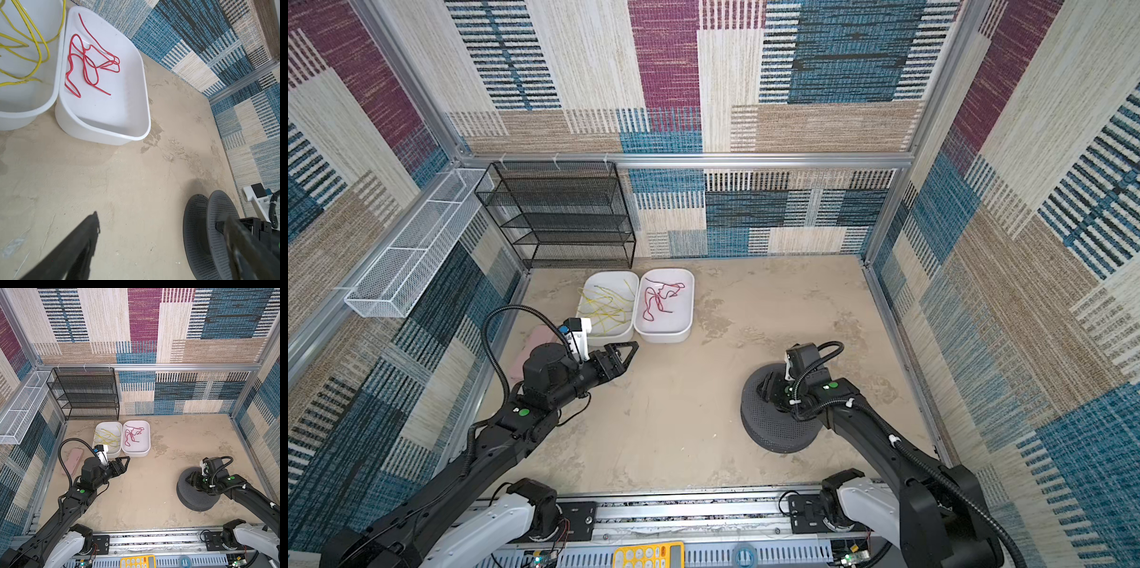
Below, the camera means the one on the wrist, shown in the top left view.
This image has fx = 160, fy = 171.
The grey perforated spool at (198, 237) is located 365 mm from the end effector's fingertips.
